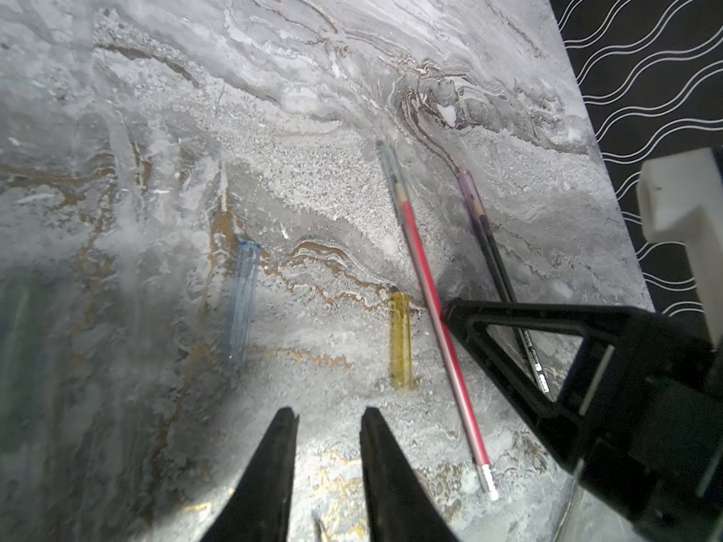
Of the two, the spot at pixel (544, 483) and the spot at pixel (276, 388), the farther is the spot at pixel (544, 483).
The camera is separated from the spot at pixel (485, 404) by 20 cm.
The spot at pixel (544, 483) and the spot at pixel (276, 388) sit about 20 cm from each other.
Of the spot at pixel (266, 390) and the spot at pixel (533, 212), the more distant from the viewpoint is the spot at pixel (533, 212).
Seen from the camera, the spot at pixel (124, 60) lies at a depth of 11 cm.
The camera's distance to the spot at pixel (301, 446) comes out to 13 cm.
